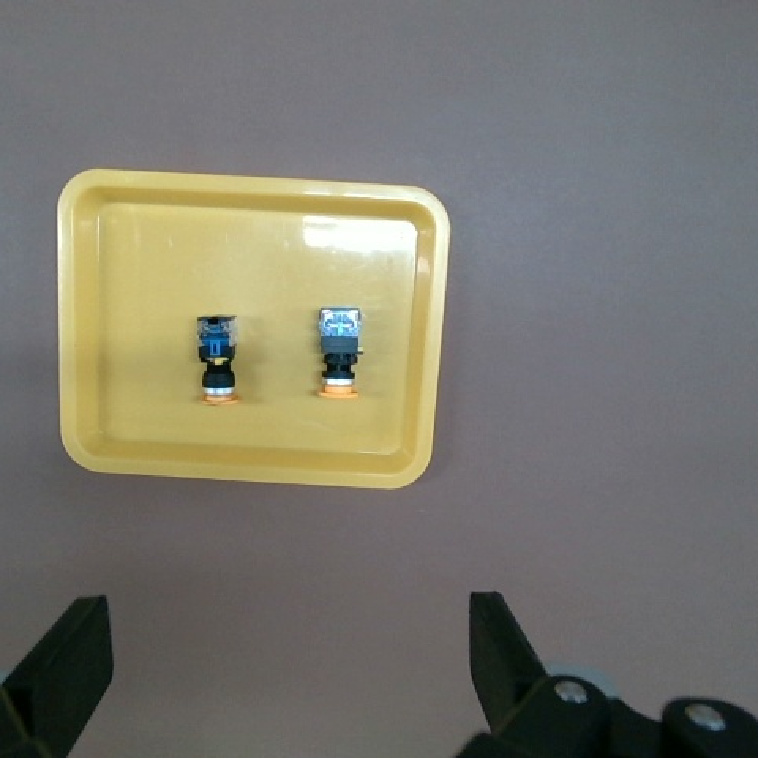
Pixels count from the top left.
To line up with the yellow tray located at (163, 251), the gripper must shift left.
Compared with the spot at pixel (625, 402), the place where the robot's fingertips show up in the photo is lower.
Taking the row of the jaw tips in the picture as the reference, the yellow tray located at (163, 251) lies above it.
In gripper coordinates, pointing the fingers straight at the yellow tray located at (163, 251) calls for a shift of 13.4 cm to the left and 13.0 cm up.
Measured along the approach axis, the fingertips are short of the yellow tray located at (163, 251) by 39.8 cm.
